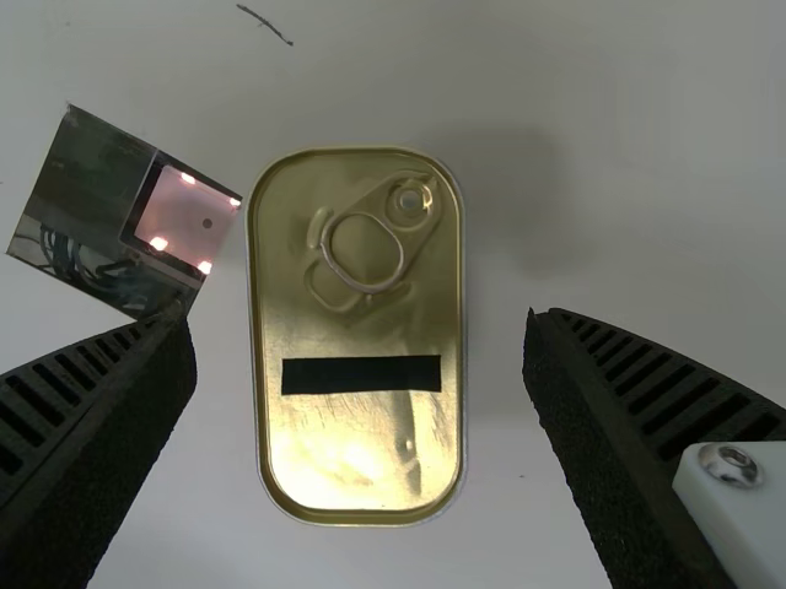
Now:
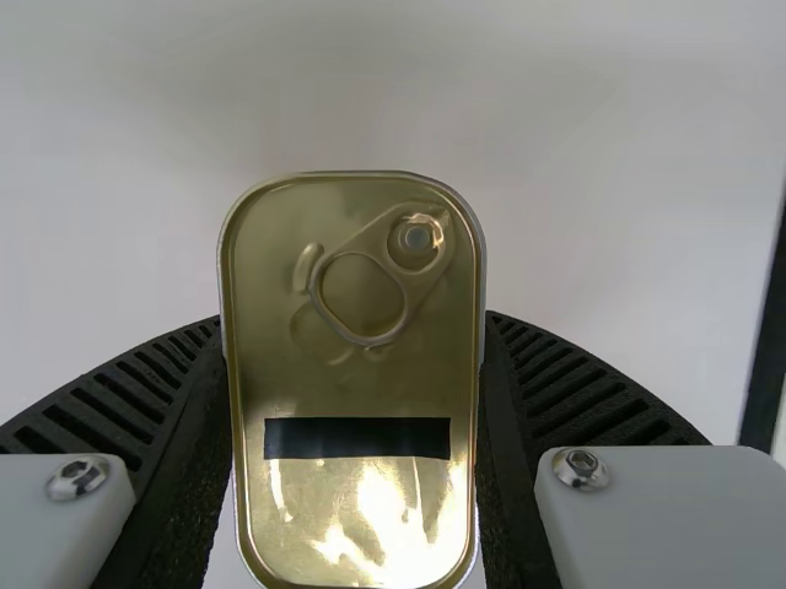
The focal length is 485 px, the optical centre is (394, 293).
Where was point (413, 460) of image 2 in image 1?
moved
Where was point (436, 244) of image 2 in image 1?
moved
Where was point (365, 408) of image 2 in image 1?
moved
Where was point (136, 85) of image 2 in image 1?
[580, 117]
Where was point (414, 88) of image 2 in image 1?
out of view
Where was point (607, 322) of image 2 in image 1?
out of view
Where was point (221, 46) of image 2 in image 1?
[700, 113]
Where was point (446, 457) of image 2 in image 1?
moved
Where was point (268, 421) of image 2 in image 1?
moved
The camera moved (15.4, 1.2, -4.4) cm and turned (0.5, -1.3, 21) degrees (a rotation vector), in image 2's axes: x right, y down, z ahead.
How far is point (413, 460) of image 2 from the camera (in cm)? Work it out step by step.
In image 1: it moved, so can't triangulate
Depth by eye ≈ 10.3 cm
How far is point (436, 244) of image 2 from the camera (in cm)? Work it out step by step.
In image 1: it moved, so can't triangulate
Depth by eye ≈ 9.9 cm
